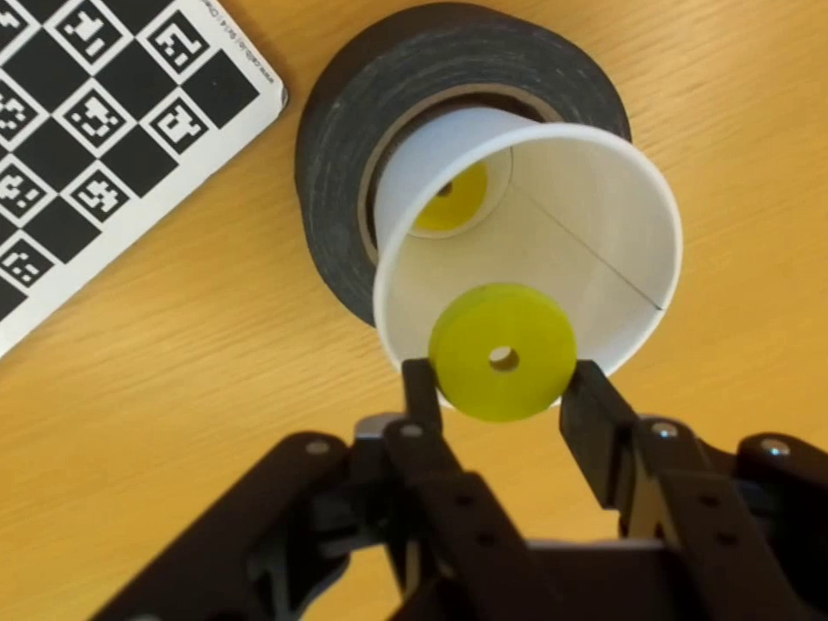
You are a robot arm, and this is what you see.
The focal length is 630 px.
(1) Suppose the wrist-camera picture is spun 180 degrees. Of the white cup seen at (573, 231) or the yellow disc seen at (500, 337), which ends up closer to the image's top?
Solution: the yellow disc
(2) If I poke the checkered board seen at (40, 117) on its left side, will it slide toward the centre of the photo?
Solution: yes
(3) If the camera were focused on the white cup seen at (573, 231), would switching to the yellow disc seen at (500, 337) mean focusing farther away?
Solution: no
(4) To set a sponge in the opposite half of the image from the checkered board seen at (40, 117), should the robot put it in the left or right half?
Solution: right
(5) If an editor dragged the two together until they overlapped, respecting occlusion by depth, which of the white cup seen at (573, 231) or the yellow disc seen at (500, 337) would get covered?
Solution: the white cup
